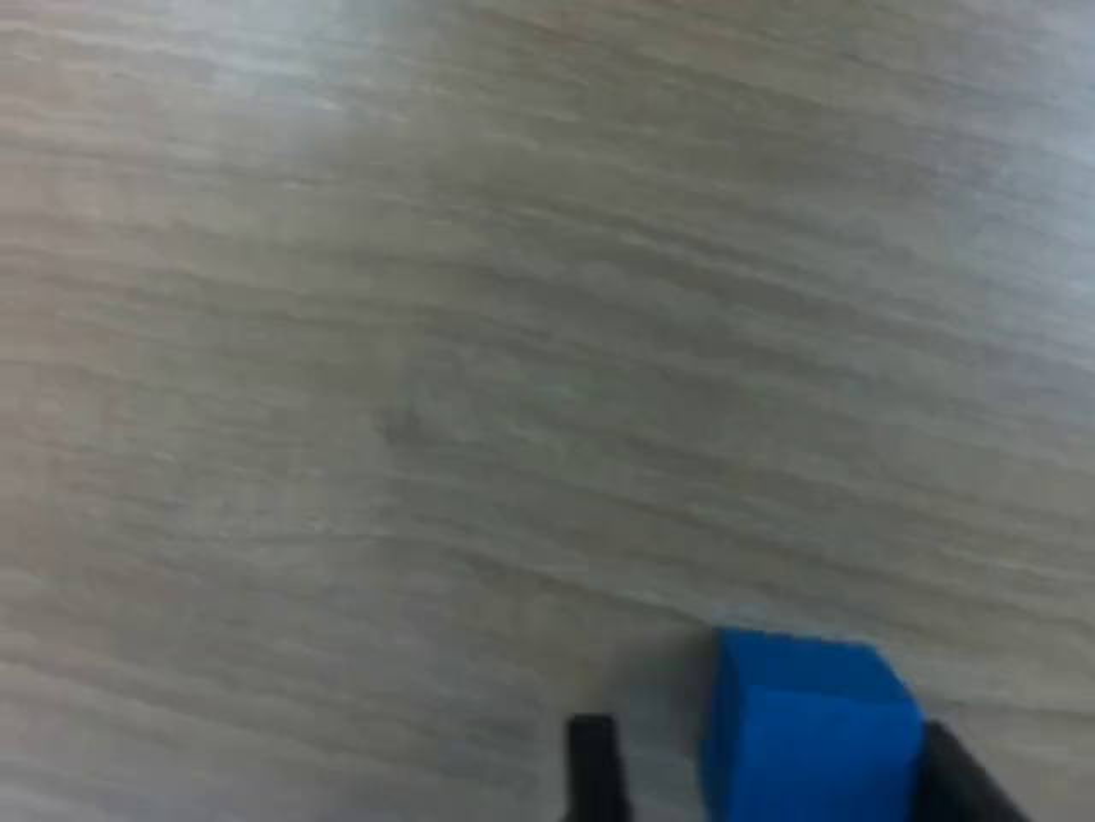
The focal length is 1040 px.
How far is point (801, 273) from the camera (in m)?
0.162
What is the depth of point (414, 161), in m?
0.161
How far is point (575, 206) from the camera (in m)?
0.161
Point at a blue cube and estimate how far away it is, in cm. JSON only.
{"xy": [815, 732], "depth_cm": 14.3}
